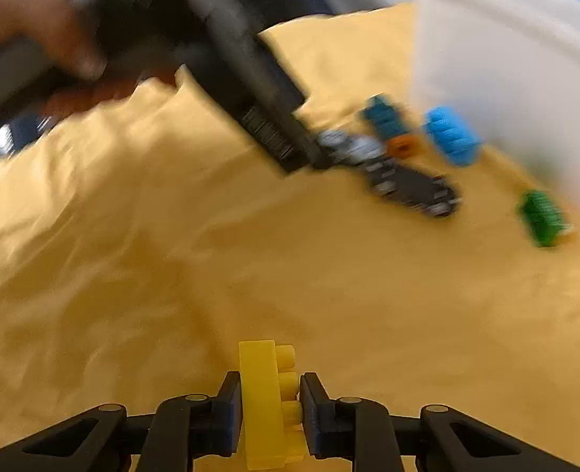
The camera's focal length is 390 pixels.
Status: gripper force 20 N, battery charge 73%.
Can you tell if the green block @ <541, 217> is more than 0.4 meters away from the camera? Write 1 for yes and 0 for no. 0
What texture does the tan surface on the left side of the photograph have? Wrinkled, with soft folds
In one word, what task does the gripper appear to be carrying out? Grasping
Work out how far the surface at <315, 421> is from the camera's viewpoint. 0.09 meters
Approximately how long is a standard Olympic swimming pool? A standard Olympic swimming pool is 50 metres long.
For the surface at <316, 382> and the bin @ <541, 87>, which is farther from the camera? The bin @ <541, 87>
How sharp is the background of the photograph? Noticeably blurred
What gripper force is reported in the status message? 20 N
Which would the camera see as farther away: the yellow brick @ <263, 405> or the spot @ <414, 188>? The spot @ <414, 188>
